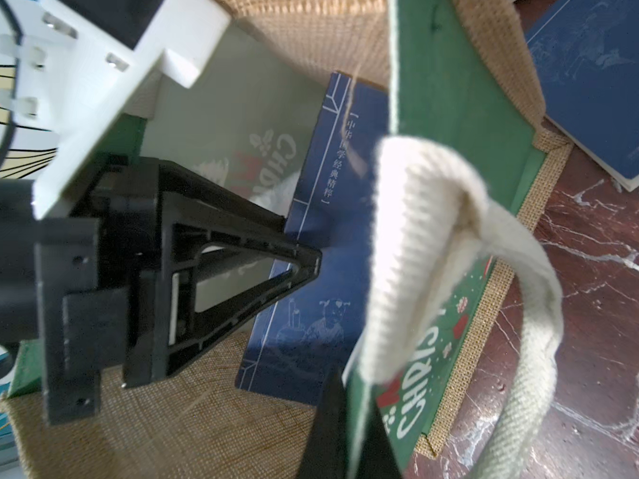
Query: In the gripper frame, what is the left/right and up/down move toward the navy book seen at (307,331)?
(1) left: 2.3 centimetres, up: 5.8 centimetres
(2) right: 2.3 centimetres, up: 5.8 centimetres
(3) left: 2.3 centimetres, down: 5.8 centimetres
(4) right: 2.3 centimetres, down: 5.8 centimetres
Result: 3
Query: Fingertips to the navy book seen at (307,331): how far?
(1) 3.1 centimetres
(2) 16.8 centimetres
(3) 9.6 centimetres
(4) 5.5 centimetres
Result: 3
